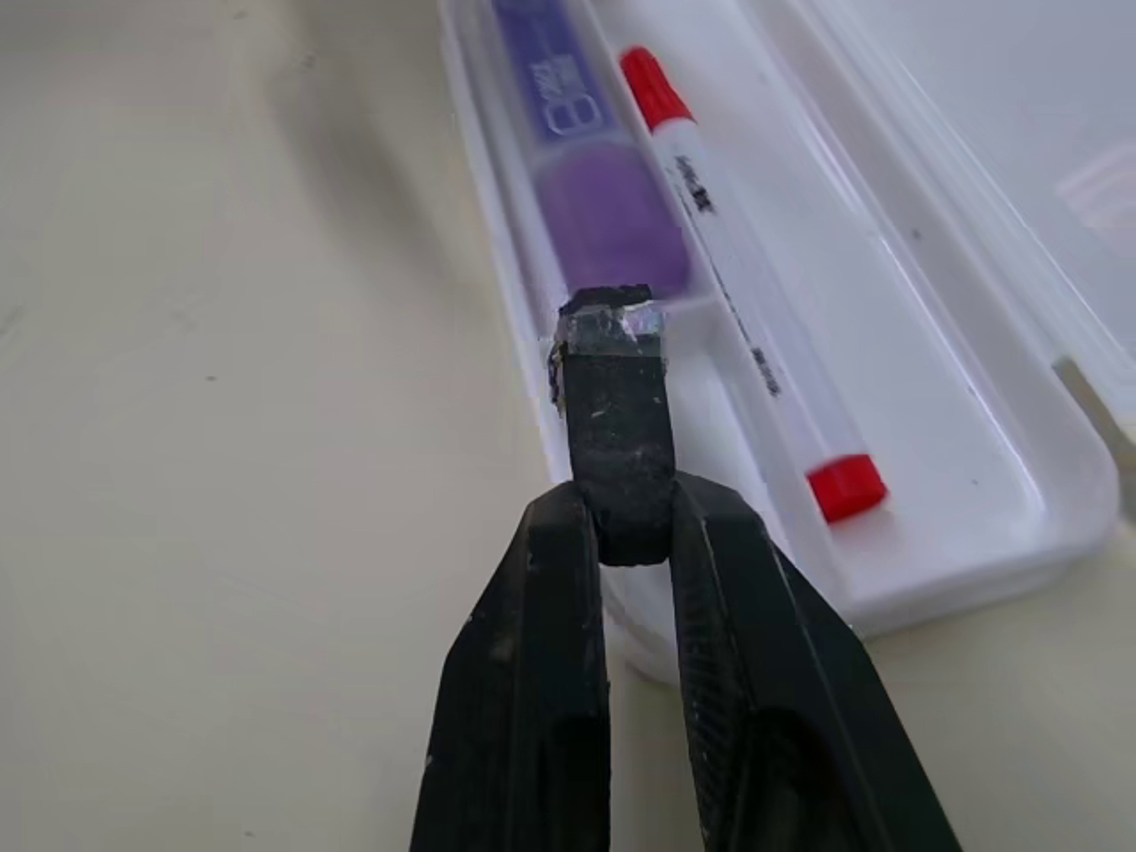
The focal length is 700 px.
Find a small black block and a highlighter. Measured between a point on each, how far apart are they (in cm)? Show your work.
Small black block: at (622, 418), depth ≈ 9.8 cm
Highlighter: at (604, 197), depth ≈ 15.5 cm
Offset in the image plane ≈ 5.0 cm
Depth offset = 15.5 − 9.8 = 5.7 cm
Distance = √(offset in the image plane² + depth offset²) = √(5.0² + 5.7²) = 7.6 cm
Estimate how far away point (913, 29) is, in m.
0.164
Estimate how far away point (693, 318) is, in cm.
14.1
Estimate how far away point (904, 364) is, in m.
0.136
